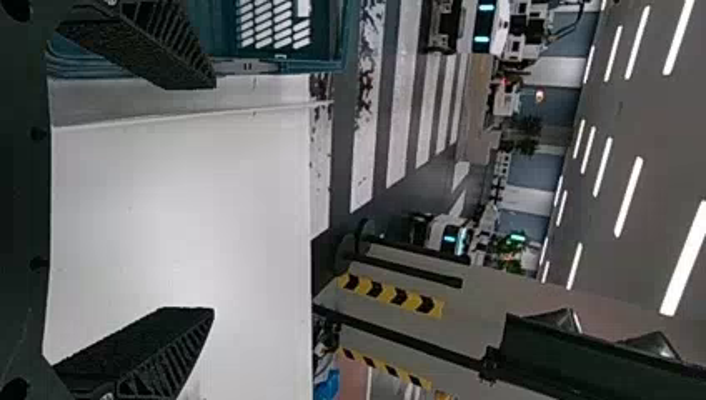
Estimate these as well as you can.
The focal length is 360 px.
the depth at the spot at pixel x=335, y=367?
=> 2.952 m
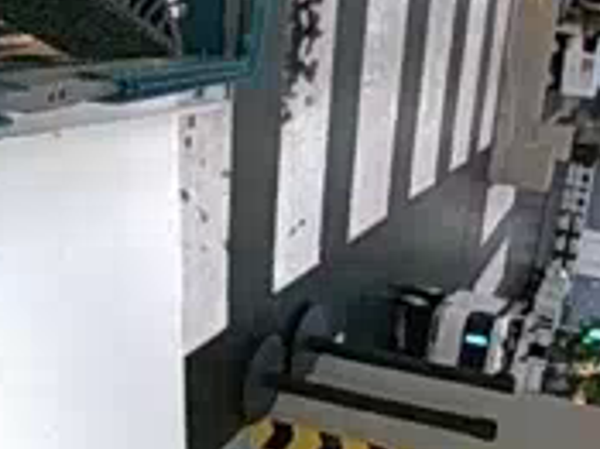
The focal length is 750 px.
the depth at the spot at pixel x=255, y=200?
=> 2.528 m
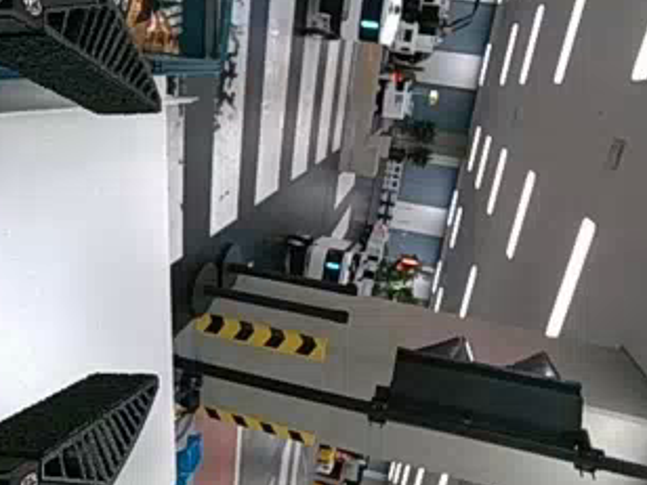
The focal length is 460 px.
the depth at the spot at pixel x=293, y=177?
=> 4.285 m
